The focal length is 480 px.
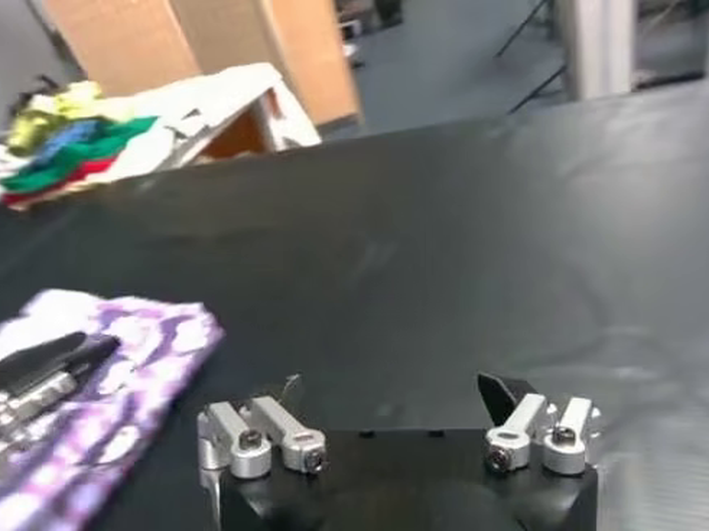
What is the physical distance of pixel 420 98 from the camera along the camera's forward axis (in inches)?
116.31

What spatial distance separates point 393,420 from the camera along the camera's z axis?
0.287m

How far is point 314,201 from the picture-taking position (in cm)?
54.1

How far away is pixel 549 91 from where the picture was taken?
2.361m

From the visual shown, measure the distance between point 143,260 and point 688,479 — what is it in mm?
547

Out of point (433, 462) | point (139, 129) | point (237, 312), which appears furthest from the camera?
point (139, 129)

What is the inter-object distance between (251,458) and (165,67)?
2579mm

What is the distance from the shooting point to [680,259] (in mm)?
309

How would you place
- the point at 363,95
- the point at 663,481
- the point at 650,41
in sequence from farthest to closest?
the point at 363,95 > the point at 650,41 > the point at 663,481

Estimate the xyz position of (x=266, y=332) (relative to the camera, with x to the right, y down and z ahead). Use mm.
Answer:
(-72, 55, 391)

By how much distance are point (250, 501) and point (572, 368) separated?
0.210 m

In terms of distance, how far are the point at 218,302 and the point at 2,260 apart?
0.490 m

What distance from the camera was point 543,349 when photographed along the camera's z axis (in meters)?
0.290

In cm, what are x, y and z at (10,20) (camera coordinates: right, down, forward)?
(-246.8, -175.6, 349.2)

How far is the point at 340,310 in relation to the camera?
383 millimetres

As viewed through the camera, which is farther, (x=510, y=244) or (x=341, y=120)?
(x=341, y=120)

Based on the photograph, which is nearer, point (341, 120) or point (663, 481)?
point (663, 481)

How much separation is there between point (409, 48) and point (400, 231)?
3.917m

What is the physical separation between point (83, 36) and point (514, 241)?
2462 mm

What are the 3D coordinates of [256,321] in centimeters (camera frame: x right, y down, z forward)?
(-8.3, 4.7, 40.7)

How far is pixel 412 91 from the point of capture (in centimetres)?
311.4

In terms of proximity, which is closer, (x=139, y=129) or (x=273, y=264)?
(x=273, y=264)

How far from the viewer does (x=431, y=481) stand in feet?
0.455
